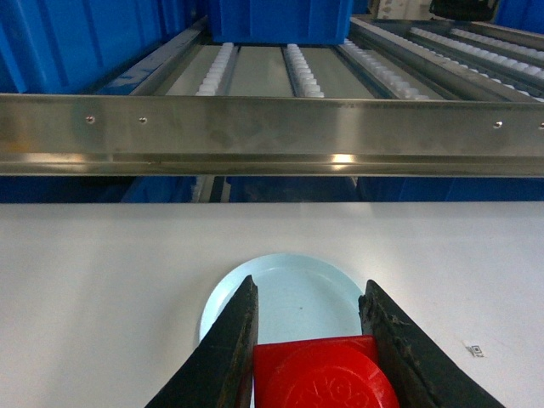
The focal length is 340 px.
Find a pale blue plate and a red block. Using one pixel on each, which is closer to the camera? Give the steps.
Pale blue plate: pixel (280, 259), depth ≈ 41.9 cm
Red block: pixel (327, 374), depth ≈ 6.8 cm
Compare the depths: 6.8 < 41.9
Closer to the camera: red block
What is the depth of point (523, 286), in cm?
43.2
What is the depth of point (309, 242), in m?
0.463
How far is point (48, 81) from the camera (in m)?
0.356
